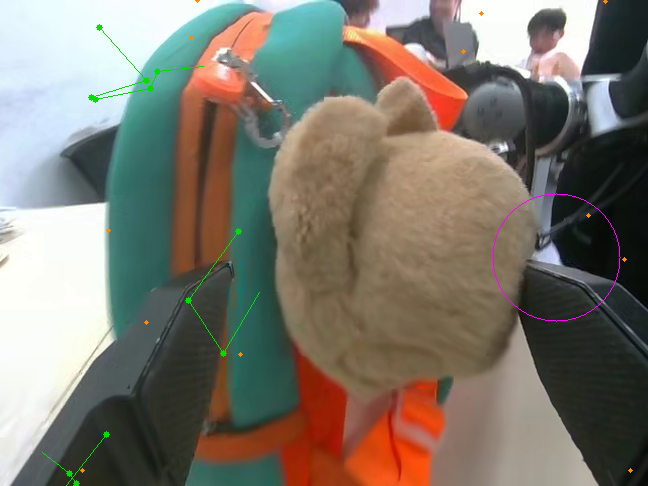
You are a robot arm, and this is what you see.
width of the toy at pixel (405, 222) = 6.2 cm
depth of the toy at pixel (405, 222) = 8.8 cm
